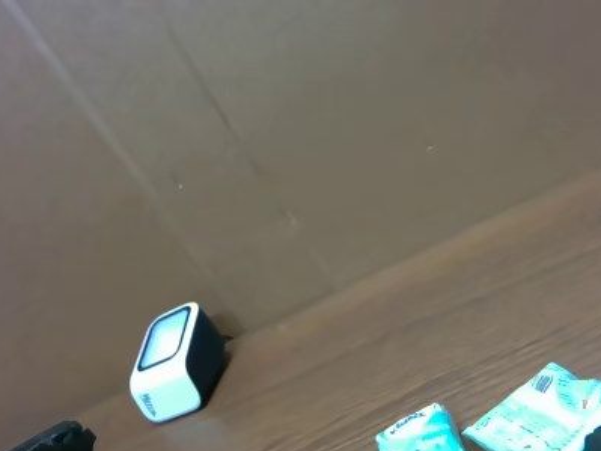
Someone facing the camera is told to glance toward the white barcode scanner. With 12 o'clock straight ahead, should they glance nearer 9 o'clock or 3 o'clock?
3 o'clock.
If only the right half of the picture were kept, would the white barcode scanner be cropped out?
Yes.
